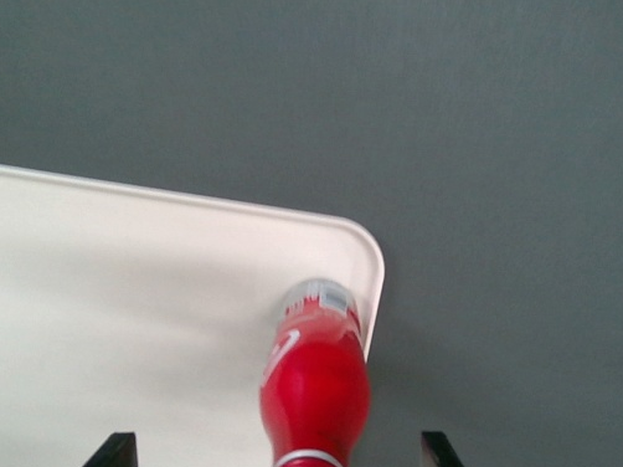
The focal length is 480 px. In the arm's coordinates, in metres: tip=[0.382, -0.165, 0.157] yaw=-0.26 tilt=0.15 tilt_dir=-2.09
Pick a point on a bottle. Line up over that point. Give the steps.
Bottle: at (313, 406)
Going straight down, the gripper lands at: (288, 351)
Error right in the picture ≈ 0.012 m
Error up in the picture ≈ -0.010 m
Picture right, in the arm's axes = (cos(yaw), sin(yaw)) = (cos(-0.26), sin(-0.26)) = (0.966, -0.257)
Picture up, in the arm's axes = (-sin(yaw), cos(yaw)) = (0.257, 0.966)
Move = error right * picture right + error up * picture up = 0.012 * (0.966, -0.257) + (-0.010) * (0.257, 0.966) = (0.009, -0.013) m
New position = tip + move = (0.382, -0.165) + (0.009, -0.013) = (0.391, -0.178) m
Length of the move = sqrt(0.009^2 + (-0.013)^2) = 0.016 m
Lined up before moving (within 0.02 m)? 0.016 < 0.02, so yes
